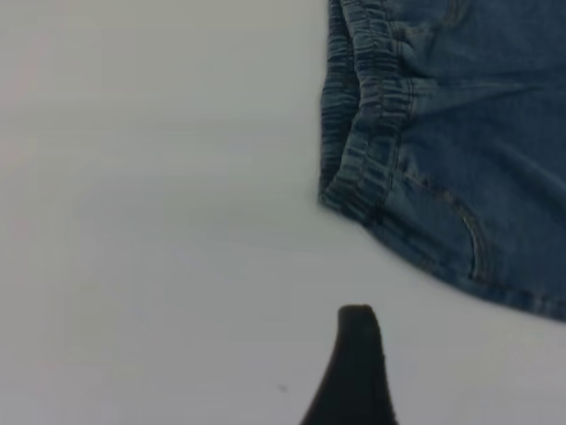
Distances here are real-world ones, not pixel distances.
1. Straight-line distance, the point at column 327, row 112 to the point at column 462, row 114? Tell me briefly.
Around 11 centimetres, point to point.
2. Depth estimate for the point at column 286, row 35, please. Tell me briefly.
Roughly 50 centimetres.
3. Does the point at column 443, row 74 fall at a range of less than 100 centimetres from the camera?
Yes.
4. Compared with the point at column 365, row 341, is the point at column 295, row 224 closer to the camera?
No.
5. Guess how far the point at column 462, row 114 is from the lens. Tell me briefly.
Looks like 47 centimetres.
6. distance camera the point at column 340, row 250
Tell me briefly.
Maybe 44 centimetres.
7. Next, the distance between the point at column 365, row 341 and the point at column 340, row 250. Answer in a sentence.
I'd say 33 centimetres.
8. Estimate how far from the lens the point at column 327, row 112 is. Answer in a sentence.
I'd estimate 47 centimetres.
